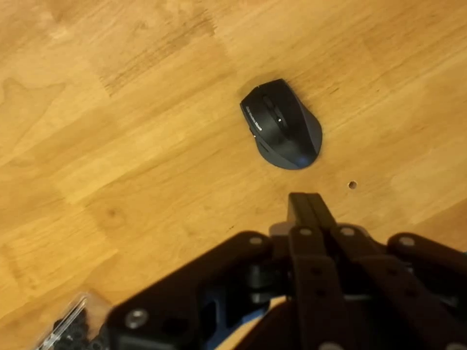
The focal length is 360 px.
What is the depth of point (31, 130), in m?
0.391
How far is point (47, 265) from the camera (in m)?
0.434
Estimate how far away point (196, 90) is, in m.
0.386
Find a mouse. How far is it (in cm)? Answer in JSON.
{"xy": [282, 128], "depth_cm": 36.9}
